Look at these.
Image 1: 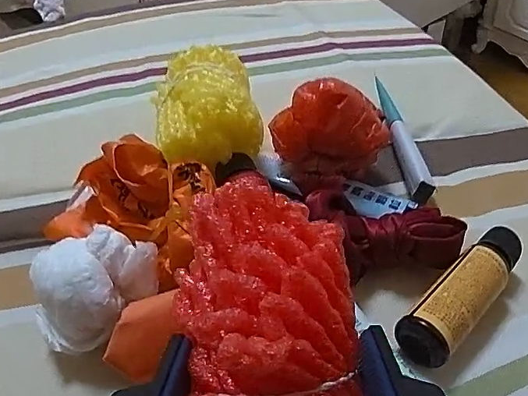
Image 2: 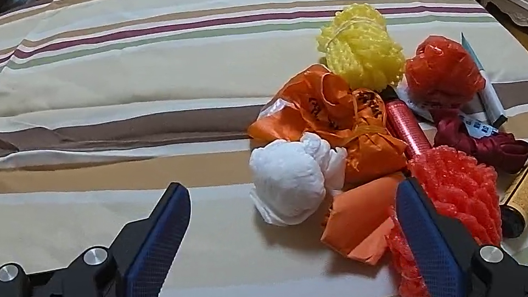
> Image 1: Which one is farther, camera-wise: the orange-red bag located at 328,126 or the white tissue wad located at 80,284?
The orange-red bag.
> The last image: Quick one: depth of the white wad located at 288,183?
14.9 cm.
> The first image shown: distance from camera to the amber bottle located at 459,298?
16.5 cm.
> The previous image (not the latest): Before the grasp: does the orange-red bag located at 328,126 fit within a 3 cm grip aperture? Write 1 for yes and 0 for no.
0
